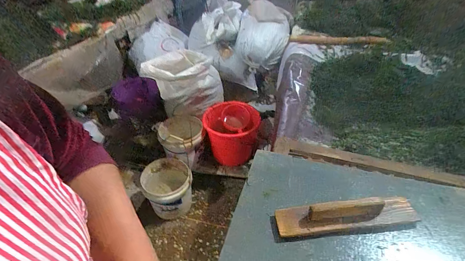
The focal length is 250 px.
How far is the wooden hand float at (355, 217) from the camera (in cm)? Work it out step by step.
Opposite edges: (276, 225), (411, 206)
True span ≈ 22.8 cm
Span in the image = √((411 - 276)² + (225 - 206)²) = 136 px
Depth = focal length × true span / span in the image = 250 × 22.8 / 136 = 41.9 cm
